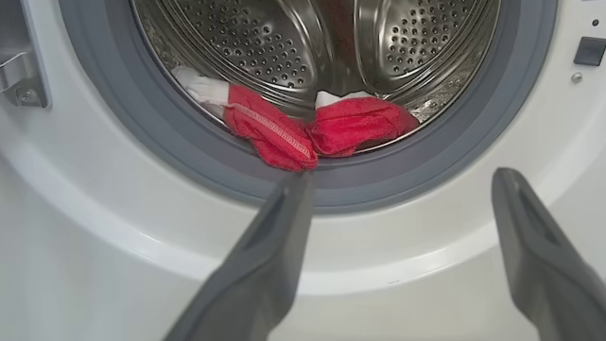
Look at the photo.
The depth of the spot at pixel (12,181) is 14.5 in.
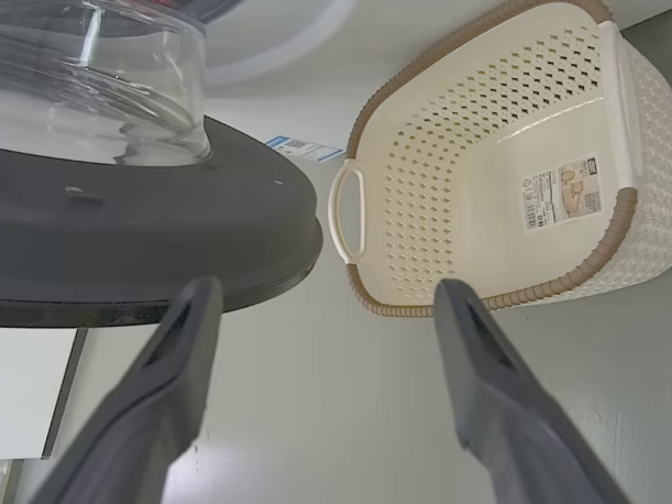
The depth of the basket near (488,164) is 22.4 in.
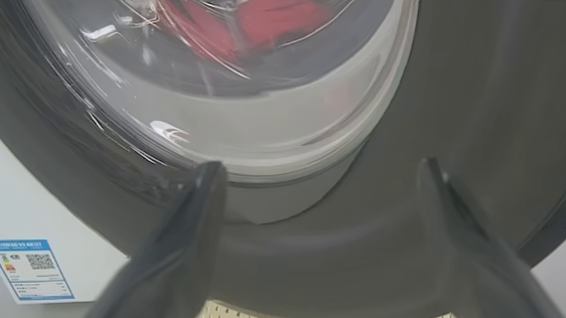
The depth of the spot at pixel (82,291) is 24.1 in.
